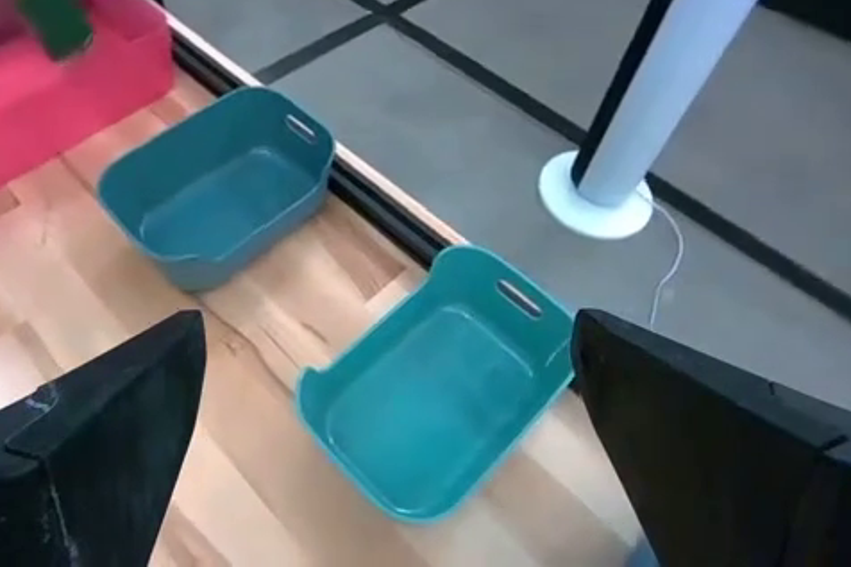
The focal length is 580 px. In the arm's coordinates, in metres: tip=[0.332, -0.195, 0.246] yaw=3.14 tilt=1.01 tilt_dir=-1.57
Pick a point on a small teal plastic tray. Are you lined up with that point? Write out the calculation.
Small teal plastic tray: at (419, 408)
Spot straight below the gripper: (371, 564)
Offset right in the image ≈ 0.032 m
Offset up in the image ≈ 0.085 m
Image right, in the arm's axes = (cos(yaw), sin(yaw)) = (cos(3.14), sin(3.14)) = (-1.000, 0.002)
Image up, in the arm's axes = (-sin(yaw), cos(yaw)) = (-0.002, -1.000)
Move = offset right × image right + offset up × image up = 0.032 × (-1.000, 0.002) + 0.085 × (-0.002, -1.000) = (-0.032, -0.085) m
Goal = tip + move = (0.332, -0.195) + (-0.032, -0.085) = (0.300, -0.280) m
Distance to move = √((-0.032)² + (-0.085)²) = 0.091 m
Lined up (within 0.02 m)? 0.091 ≥ 0.02, so no
